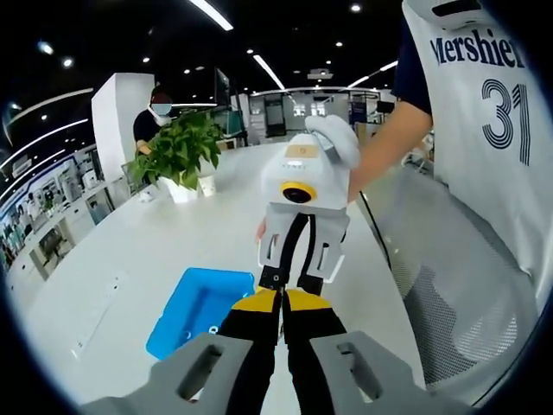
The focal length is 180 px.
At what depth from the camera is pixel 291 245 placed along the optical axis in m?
0.178

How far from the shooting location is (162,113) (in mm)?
1118

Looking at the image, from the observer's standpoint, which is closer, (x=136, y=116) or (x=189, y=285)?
(x=189, y=285)

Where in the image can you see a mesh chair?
[450, 310]

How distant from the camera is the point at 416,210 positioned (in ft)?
0.945

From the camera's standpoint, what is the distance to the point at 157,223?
52.8cm

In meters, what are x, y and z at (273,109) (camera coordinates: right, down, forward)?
(-0.174, -3.083, 5.073)

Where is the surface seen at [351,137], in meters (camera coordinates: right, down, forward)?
(0.058, -0.057, 0.130)

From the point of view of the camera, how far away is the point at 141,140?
103.2 cm

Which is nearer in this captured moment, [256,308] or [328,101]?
[256,308]

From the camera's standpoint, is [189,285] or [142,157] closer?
[189,285]

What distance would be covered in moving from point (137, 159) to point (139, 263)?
0.389 meters

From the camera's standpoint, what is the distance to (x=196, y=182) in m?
0.578

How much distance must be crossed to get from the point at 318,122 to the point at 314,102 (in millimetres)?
5820

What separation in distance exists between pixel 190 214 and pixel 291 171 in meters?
0.529

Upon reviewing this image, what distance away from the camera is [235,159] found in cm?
124.3

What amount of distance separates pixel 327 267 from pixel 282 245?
4.8cm

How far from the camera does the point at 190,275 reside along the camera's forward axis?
0.263m
